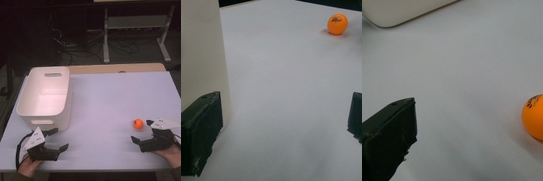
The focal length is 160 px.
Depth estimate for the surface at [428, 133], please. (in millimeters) ~168 mm
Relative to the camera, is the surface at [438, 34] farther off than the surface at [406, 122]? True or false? True
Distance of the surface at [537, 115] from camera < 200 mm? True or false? True
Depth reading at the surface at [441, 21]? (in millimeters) ~321 mm
